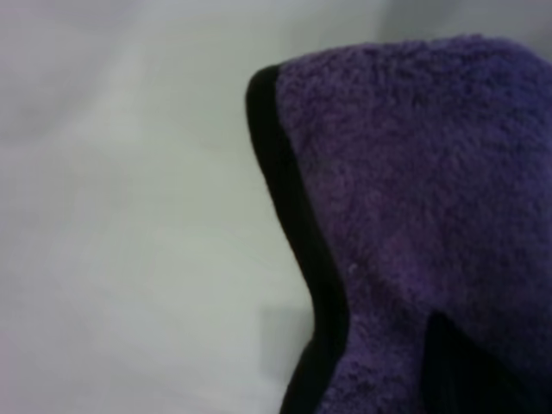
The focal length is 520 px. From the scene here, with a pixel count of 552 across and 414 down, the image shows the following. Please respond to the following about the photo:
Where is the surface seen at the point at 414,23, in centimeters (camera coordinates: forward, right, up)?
(10.8, 2.9, 3.9)

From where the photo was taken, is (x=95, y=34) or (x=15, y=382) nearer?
(x=95, y=34)

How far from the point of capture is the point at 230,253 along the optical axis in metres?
0.128

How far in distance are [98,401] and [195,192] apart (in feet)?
0.226

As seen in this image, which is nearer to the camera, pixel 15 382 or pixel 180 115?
pixel 180 115

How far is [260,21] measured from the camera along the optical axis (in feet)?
0.376

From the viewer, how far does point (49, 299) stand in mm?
144

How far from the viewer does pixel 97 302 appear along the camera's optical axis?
0.461 feet

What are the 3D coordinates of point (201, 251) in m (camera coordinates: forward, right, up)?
(0.130, -0.017, -0.010)

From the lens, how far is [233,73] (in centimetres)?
11.8

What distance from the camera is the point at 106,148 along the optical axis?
0.130m

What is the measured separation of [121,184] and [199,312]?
38 mm

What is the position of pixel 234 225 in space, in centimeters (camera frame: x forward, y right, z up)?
(12.6, -0.9, -0.3)

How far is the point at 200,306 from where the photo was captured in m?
0.134

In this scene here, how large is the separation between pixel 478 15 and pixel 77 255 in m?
0.110

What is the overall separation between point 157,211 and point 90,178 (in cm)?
1.9

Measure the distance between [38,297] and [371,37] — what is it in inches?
4.28

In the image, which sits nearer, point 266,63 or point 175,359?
point 266,63

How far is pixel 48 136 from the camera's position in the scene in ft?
0.435

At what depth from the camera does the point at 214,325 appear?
0.439ft

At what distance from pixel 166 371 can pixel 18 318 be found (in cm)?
4.5
